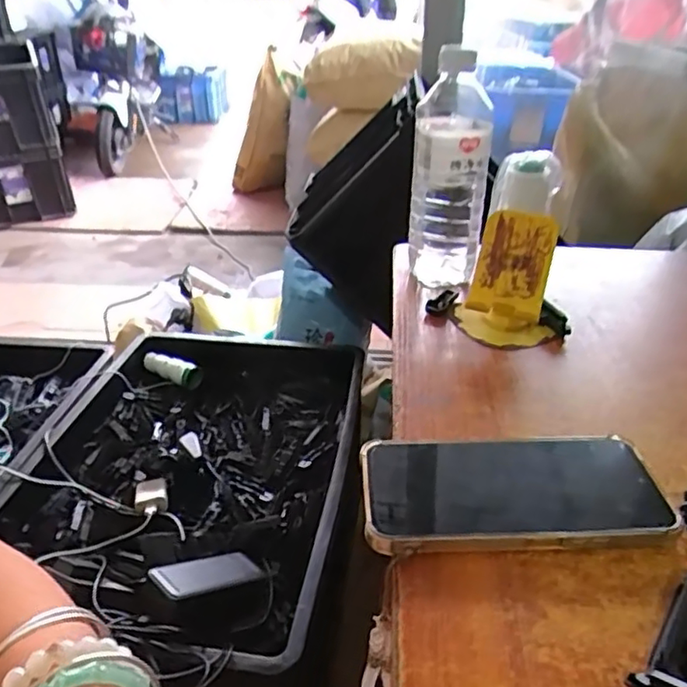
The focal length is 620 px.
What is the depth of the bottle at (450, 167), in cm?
59.0
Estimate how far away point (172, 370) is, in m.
1.054
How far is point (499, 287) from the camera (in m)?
0.490
